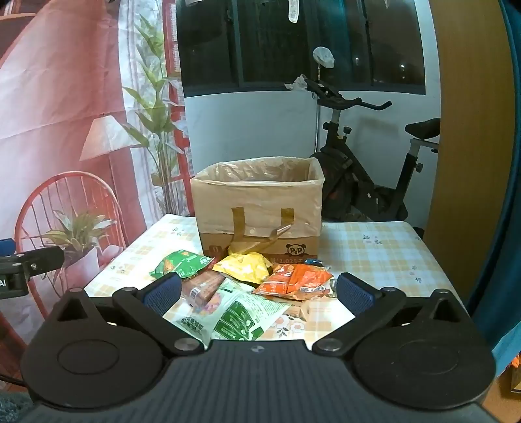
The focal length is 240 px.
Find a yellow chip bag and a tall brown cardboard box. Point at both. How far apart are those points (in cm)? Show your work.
Yellow chip bag: pixel (246, 267), depth ≈ 49.1 cm
Tall brown cardboard box: pixel (248, 198), depth ≈ 52.9 cm
Gap across the image ≈ 14.4 cm
Depth gap = 52.9 - 49.1 = 3.8 cm
Total distance = √(gap across the image² + depth gap²) = √(14.4² + 3.8²) = 14.9 cm
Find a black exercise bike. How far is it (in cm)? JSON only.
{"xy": [348, 185], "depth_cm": 152.1}
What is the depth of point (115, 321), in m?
0.074
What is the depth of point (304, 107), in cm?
177.3
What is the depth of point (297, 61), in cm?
174.3
